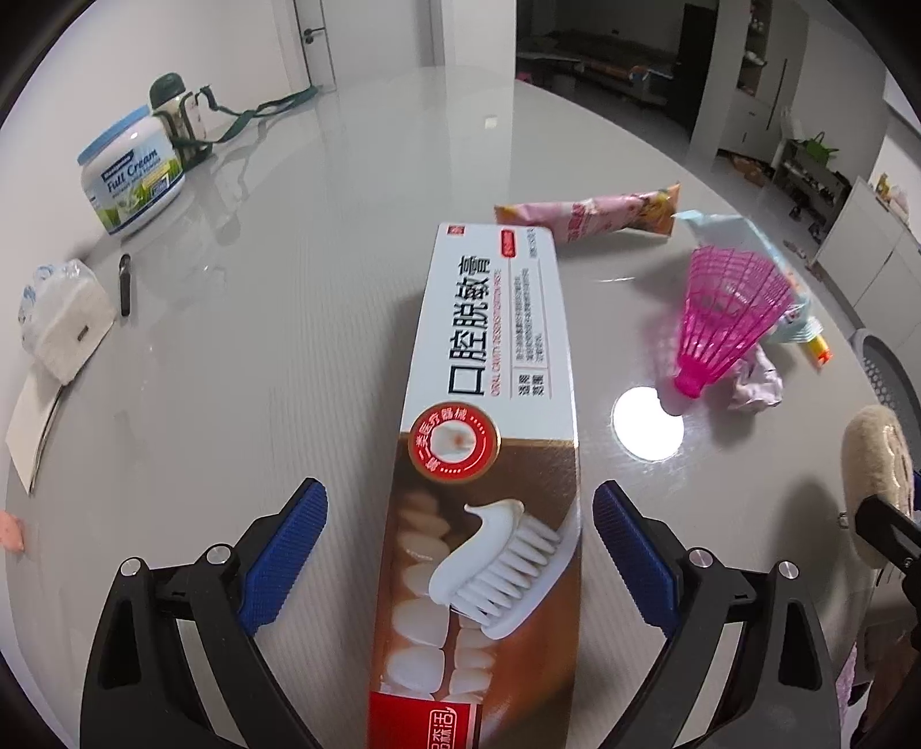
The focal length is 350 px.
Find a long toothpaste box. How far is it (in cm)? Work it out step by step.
Pixel: (490, 438)
Edge pixels: (392, 483), (578, 497)
Size in the image = sqrt((578 - 392)^2 + (497 - 483)^2) = 187 px
Real size: about 5.0 cm
Depth = focal length * real size / size in the image = 350 * 5.0 / 187 = 9.4 cm
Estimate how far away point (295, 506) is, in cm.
8.9
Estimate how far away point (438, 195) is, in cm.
23.3
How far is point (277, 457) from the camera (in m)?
0.135
